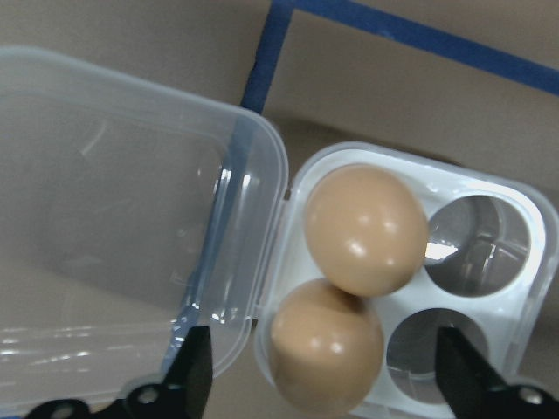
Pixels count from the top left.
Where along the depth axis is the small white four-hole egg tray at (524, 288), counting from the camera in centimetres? 15.9 cm.
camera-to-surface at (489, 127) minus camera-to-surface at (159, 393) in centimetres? 7.3 cm behind.
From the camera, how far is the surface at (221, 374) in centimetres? Somewhere near 19.9 cm.
